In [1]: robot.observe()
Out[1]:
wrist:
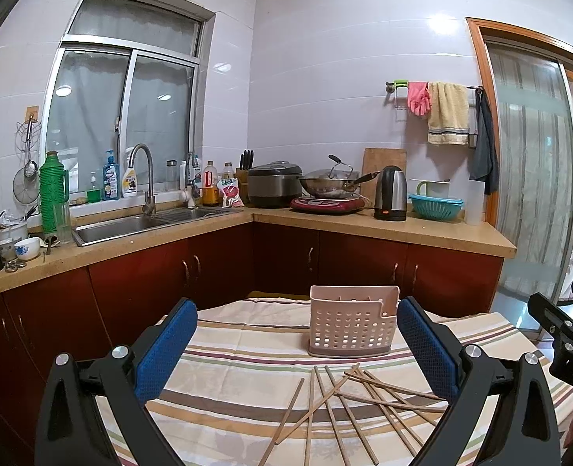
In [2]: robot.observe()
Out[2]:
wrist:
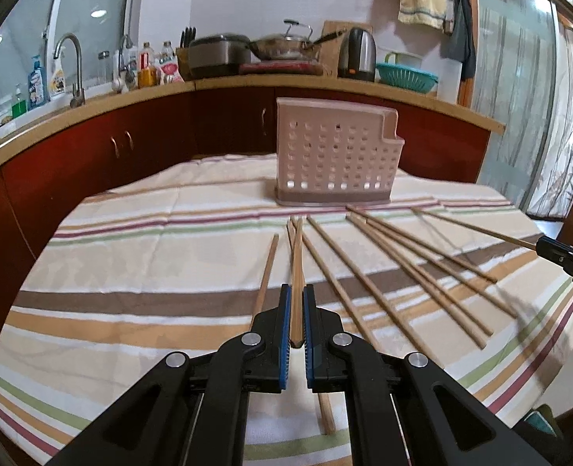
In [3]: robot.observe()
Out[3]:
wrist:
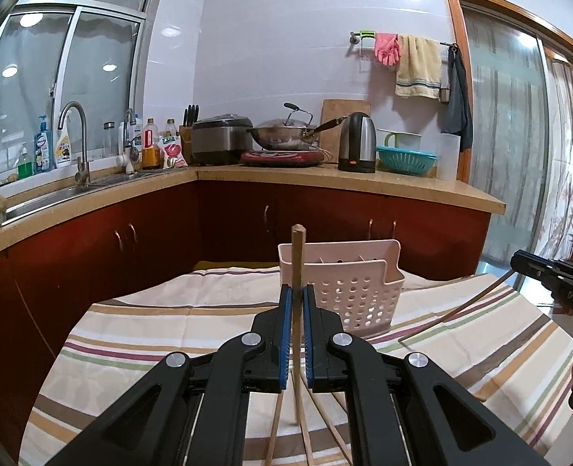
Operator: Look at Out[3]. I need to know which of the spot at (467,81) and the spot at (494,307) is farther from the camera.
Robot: the spot at (467,81)
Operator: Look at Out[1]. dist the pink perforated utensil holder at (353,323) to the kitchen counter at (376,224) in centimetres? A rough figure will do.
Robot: 53 cm
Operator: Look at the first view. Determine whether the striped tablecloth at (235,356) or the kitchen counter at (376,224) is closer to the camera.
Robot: the striped tablecloth
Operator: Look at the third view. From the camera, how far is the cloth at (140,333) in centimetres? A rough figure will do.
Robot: 33 cm
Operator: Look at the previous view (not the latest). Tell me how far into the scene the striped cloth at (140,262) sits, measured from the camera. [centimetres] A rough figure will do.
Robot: 24 cm
